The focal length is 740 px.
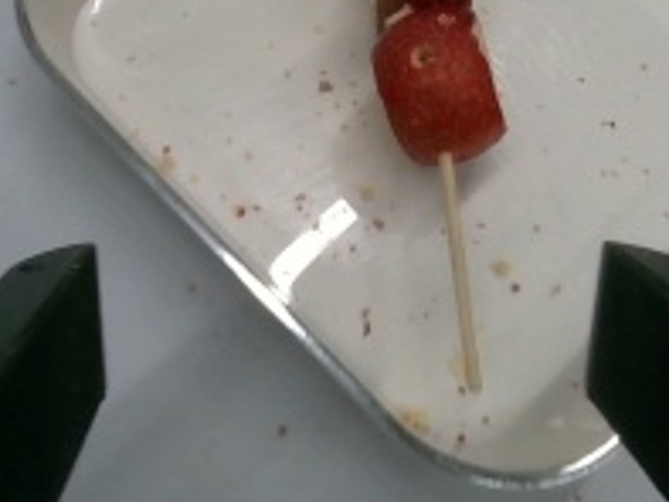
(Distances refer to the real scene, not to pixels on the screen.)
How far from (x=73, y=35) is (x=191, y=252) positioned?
0.056m

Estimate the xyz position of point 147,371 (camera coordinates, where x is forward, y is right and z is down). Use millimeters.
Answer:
(136, -35, 23)

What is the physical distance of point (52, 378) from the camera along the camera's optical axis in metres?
0.079

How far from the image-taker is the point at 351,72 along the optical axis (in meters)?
0.166

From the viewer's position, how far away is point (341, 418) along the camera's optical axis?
140 mm

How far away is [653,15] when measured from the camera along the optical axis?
19.0cm

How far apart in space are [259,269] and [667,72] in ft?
0.366

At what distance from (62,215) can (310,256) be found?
0.166 ft

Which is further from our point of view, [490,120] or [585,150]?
[585,150]

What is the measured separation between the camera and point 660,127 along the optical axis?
17.7 centimetres

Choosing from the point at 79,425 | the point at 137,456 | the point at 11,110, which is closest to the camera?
the point at 79,425

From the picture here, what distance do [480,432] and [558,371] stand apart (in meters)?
0.021

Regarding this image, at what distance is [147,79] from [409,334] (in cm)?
7.7

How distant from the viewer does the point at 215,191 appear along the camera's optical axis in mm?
150

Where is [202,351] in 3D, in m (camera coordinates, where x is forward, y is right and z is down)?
(0.140, -0.026, 0.019)

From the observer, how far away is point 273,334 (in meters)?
0.144

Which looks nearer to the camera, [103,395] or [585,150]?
[103,395]

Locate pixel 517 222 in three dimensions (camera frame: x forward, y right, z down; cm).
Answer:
(16.0, 3.8, -0.6)

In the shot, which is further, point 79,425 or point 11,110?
point 11,110

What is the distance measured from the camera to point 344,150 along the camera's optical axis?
15.9cm

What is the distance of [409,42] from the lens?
141mm

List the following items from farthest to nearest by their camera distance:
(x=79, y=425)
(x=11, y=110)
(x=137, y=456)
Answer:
(x=11, y=110) → (x=137, y=456) → (x=79, y=425)

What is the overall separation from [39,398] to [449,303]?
93mm
